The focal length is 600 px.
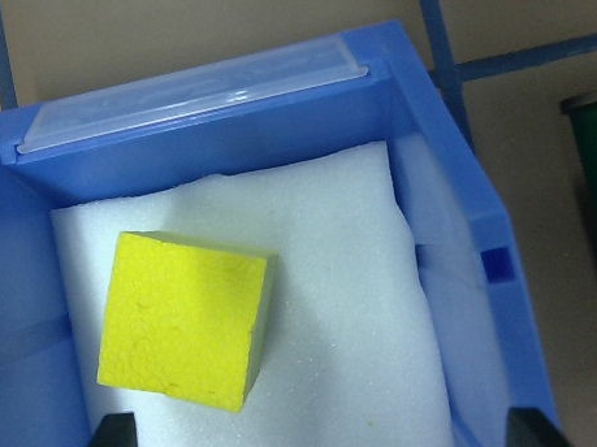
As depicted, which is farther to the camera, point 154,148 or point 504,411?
point 154,148

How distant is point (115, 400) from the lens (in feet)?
0.96

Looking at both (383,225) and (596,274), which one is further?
(596,274)

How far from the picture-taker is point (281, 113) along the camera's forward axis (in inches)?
10.35

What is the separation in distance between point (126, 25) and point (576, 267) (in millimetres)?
274

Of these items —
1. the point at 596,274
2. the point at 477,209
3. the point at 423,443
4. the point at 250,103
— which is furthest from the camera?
the point at 596,274

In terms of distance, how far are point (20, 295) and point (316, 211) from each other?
0.459 ft

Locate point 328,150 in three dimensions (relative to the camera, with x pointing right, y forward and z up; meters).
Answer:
(0.015, 0.295, 0.036)

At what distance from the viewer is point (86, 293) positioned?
0.30 metres

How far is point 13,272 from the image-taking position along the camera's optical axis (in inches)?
10.14

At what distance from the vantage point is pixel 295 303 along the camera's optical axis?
0.956ft

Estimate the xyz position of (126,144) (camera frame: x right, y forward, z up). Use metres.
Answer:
(-0.077, 0.265, 0.035)

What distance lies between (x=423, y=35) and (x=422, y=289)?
13.6 cm

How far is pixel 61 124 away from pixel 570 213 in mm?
255

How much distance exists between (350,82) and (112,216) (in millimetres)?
134

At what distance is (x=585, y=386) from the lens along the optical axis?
31.4 cm

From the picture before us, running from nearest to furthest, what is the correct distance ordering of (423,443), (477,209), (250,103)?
(477,209) < (250,103) < (423,443)

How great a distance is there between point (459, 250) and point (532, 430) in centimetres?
7.9

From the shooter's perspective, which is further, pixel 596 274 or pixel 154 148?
pixel 596 274

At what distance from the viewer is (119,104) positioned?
27.2 centimetres

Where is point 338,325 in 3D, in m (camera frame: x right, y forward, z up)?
(0.019, 0.290, -0.049)

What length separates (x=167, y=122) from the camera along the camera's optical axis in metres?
0.26

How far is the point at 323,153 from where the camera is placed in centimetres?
29.7
